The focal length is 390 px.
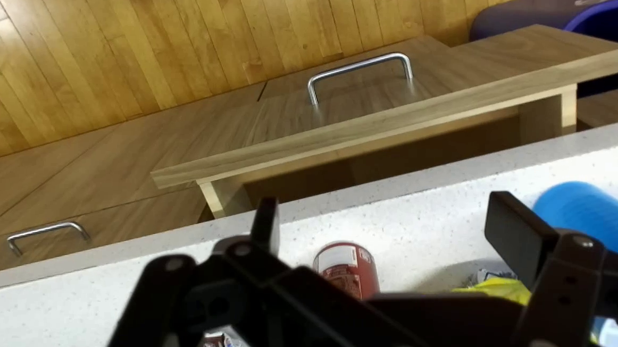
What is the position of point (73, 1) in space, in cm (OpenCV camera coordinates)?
(-64.2, -46.9, 105.2)

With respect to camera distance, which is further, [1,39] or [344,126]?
[1,39]

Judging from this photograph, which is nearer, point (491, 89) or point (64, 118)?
point (491, 89)

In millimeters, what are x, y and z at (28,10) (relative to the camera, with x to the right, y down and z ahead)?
(-773, -451, 1066)

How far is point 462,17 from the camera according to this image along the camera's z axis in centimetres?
104.7

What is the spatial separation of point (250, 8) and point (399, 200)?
35.23 inches

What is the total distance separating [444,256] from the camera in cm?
35.2

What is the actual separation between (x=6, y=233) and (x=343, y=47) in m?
0.870

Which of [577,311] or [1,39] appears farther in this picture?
[1,39]

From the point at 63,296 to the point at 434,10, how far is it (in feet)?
3.416

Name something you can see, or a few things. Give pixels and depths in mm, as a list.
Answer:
- dark red metal can (345, 271): 309 mm

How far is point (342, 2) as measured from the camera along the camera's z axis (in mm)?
1036

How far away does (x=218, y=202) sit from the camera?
408 mm

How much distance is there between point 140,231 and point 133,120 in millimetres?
730

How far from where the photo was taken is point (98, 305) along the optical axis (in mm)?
390

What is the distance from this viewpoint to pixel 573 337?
2.82 inches

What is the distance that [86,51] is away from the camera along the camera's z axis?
111.2 centimetres

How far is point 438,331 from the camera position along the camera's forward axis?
0.083 metres
